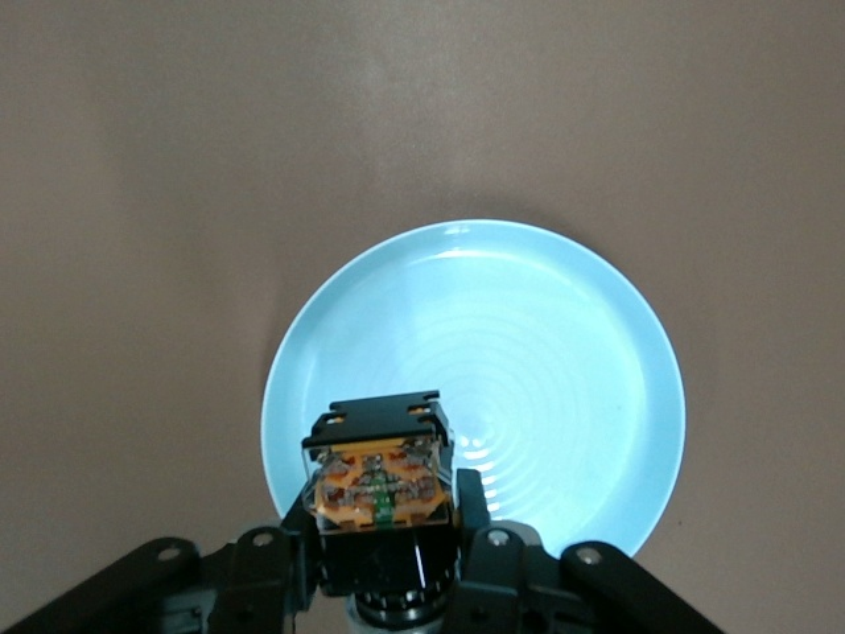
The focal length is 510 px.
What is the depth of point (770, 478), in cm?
25.5
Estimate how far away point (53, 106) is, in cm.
21.5
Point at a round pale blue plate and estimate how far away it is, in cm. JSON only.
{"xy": [544, 350], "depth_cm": 23.7}
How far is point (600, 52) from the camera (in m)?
0.224
